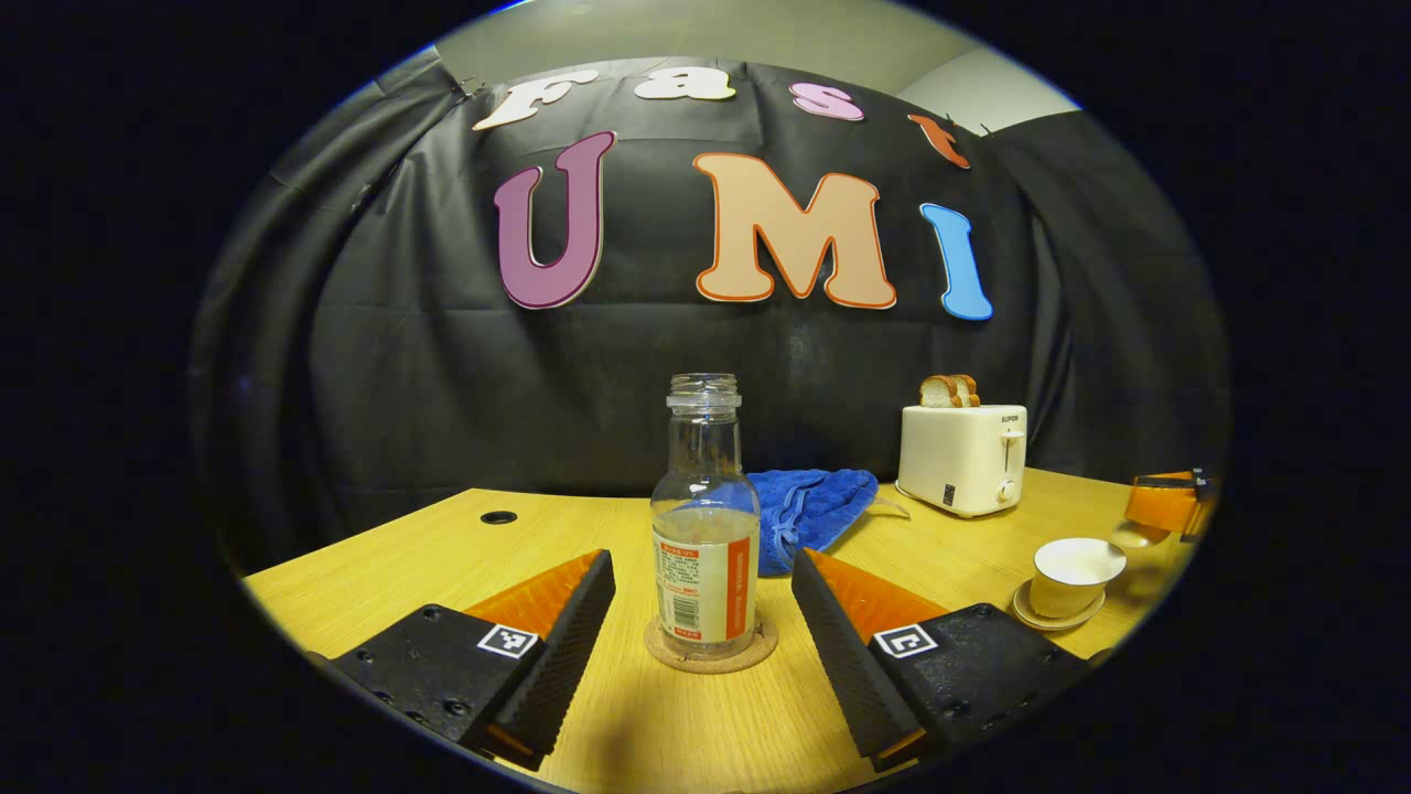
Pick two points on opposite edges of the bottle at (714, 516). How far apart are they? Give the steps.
True span ≈ 5.3 cm
Edges: (653, 516), (760, 516)
Apparent span = 760 - 653 = 107 px
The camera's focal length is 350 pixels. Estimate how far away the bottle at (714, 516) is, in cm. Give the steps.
Depth = focal length * true span / apparent span = 350 * 5.3 / 107 = 17.3 cm
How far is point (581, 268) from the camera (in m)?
0.446
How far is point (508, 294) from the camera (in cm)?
46.1
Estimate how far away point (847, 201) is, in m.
0.470
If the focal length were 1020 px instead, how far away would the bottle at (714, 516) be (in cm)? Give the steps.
Depth = focal length * true span / apparent span = 1020 * 5.3 / 107 = 50.5 cm
